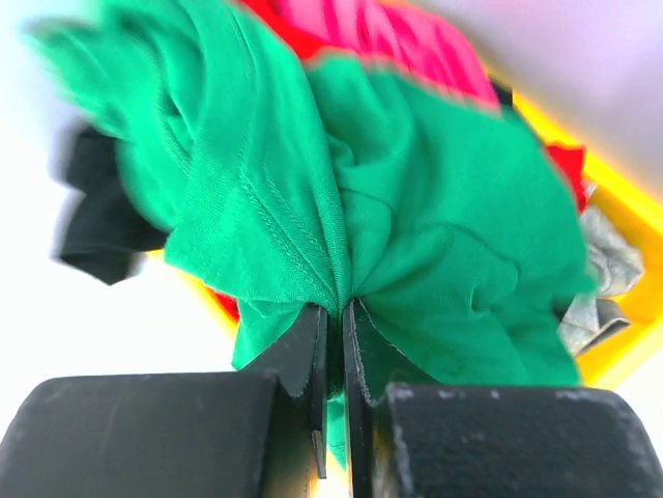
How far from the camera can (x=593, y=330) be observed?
23.7 centimetres

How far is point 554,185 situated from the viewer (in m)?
0.137

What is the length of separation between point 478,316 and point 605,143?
0.527ft

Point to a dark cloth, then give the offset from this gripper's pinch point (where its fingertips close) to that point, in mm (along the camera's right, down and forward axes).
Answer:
(98,223), offset (-164, -40, 128)

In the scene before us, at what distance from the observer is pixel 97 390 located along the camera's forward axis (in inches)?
1.30

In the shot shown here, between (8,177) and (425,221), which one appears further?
(8,177)

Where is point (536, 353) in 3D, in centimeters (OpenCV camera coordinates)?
(7.4, 3.7, 15.2)

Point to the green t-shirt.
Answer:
(435, 228)

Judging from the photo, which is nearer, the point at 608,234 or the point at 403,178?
the point at 403,178

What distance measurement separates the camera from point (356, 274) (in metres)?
0.122

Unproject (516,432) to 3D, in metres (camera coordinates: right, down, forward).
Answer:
(0.013, 0.013, 0.031)

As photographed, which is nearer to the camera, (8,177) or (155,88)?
(155,88)

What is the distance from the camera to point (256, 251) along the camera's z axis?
123mm

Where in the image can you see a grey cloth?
[601, 280]

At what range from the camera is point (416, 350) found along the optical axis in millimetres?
130

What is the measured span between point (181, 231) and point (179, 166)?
23mm

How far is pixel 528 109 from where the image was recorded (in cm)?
24.3

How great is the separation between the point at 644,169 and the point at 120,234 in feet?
1.061

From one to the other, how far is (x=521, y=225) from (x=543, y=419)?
0.116 m

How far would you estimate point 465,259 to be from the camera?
0.133 meters
